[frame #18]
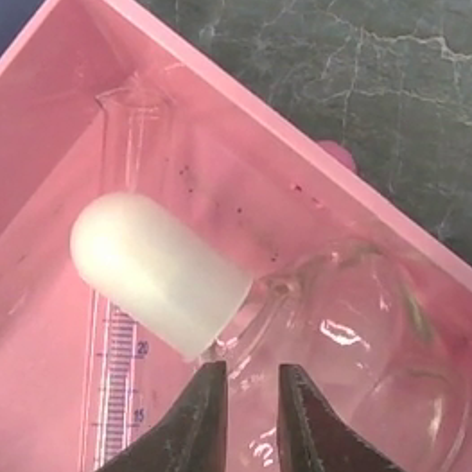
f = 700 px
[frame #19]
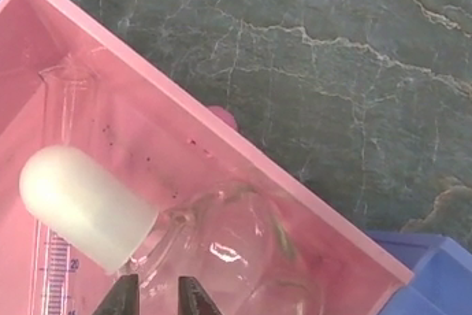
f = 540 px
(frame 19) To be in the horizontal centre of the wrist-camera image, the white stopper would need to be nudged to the right.
